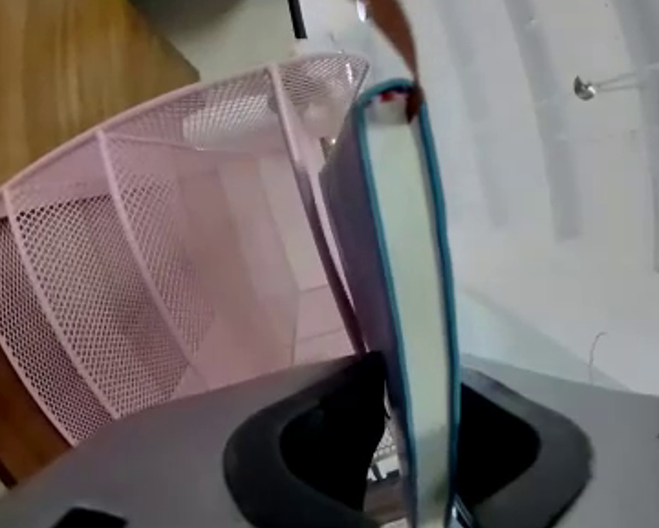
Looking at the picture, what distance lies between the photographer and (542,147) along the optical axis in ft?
8.037

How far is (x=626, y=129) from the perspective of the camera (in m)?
1.277

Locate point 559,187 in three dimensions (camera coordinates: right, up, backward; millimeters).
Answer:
(2655, 828, -2409)

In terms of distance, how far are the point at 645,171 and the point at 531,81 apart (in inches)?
69.68

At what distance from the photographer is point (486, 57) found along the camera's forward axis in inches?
108.55

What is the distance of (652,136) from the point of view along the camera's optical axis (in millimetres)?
1066

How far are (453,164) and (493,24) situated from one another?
245.1 centimetres

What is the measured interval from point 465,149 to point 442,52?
1784 millimetres

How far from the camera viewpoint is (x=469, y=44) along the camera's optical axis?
9.625 feet

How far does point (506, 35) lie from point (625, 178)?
2.371 metres

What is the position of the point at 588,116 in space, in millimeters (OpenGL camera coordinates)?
(2432, 1373, -1637)

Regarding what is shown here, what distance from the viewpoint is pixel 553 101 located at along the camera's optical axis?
6.559 ft

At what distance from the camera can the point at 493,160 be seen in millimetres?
3465

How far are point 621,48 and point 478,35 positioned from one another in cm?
226.1

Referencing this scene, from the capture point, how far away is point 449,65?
3.507m

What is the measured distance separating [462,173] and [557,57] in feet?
8.452

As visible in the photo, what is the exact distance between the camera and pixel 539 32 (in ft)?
5.887

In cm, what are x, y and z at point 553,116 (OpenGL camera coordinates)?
(243.2, 160.7, -210.2)
